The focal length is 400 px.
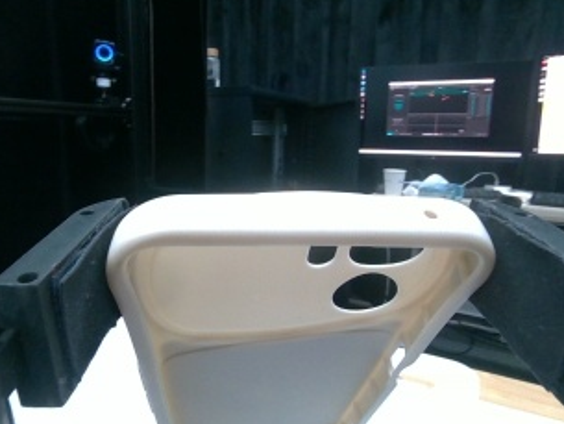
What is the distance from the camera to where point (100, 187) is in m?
1.477

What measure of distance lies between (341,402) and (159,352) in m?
0.068

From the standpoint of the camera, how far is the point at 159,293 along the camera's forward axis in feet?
0.275

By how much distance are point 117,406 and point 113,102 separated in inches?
51.18

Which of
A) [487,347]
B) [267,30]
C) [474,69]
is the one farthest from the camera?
[267,30]

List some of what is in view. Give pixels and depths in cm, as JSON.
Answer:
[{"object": "cream case", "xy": [298, 300], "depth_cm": 9.2}]

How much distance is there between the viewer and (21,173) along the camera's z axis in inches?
47.25

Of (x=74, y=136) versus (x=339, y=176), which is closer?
(x=74, y=136)

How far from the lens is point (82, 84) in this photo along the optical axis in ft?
4.578

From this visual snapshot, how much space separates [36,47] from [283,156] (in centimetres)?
129.0

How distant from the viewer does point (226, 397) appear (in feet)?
0.362

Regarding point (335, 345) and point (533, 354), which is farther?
point (335, 345)

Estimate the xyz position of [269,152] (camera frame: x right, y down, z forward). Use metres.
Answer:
(-0.074, -0.323, 2.185)

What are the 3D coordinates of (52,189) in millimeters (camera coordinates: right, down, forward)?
(-777, -75, 1306)

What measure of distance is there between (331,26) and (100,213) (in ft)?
7.568

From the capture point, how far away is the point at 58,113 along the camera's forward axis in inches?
49.51

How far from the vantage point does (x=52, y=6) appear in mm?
1264

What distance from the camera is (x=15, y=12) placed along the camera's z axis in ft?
3.810
